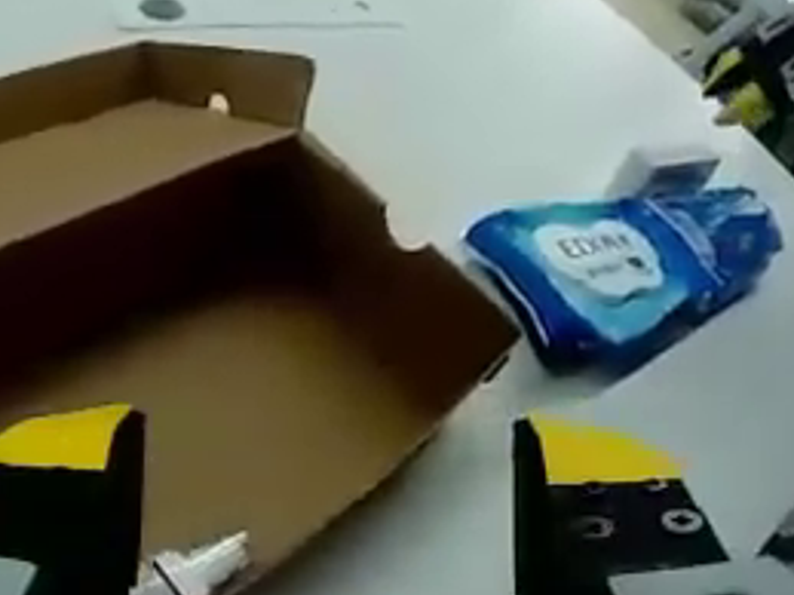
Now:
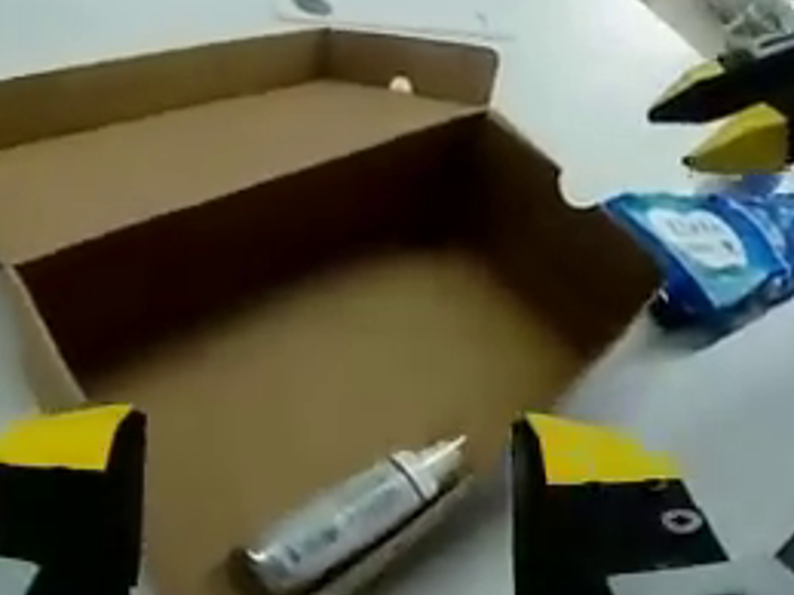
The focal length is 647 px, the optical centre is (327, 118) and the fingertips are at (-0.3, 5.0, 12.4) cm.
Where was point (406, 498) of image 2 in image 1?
out of view
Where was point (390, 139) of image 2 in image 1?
[183, 173]
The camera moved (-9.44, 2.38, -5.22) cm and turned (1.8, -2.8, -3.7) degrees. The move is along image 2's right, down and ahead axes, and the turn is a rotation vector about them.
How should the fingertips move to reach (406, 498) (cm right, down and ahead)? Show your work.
In image 1: out of view, so can't triangulate
Estimated depth: about 23.6 cm
Right of the camera: about 3.3 cm
Down from the camera: about 15.9 cm
Offset = (right, down, depth) - fingertips = (3.3, 15.9, 23.6) - (-0.3, 5.0, 12.4) = (3.6, 10.9, 11.2) cm
Between the fingers? no
